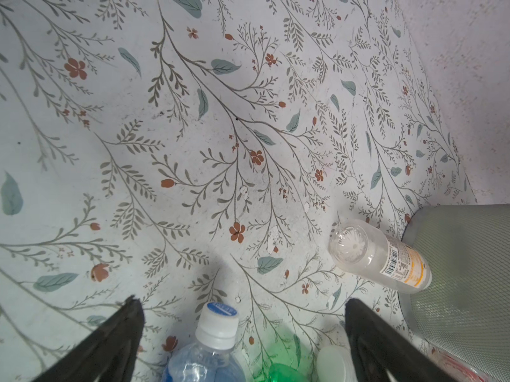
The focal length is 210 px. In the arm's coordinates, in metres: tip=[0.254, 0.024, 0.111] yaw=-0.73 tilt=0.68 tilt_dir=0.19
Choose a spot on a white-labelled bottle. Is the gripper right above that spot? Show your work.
White-labelled bottle: at (369, 253)
Where the gripper would land: (191, 257)
Gap right in the image ~ 0.173 m
Gap up in the image ~ -0.005 m
Image right, in the arm's axes = (cos(yaw), sin(yaw)) = (cos(-0.73), sin(-0.73)) = (0.745, -0.667)
Image up, in the arm's axes = (-sin(yaw), cos(yaw)) = (0.667, 0.745)
Move = gap right * image right + gap up * image up = 0.173 * (0.745, -0.667) + (-0.005) * (0.667, 0.745) = (0.126, -0.119) m
Goal = tip + move = (0.254, 0.024) + (0.126, -0.119) = (0.380, -0.095) m
Distance to move = sqrt(0.126**2 + (-0.119)**2) = 0.173 m
Lined up (within 0.02 m)? 0.173 >= 0.02, so no
